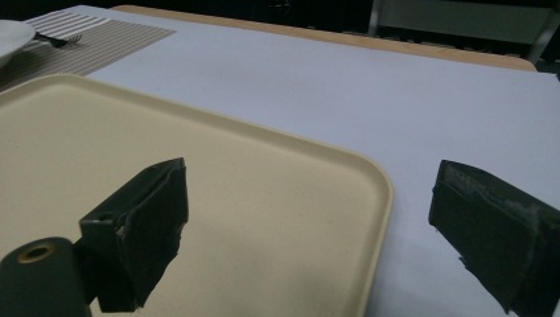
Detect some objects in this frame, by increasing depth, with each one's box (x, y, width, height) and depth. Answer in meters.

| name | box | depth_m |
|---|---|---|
| beige tray | [0, 75, 392, 242] | 0.181 |
| fork | [34, 32, 48, 16] | 0.411 |
| striped placemat | [0, 11, 174, 80] | 0.426 |

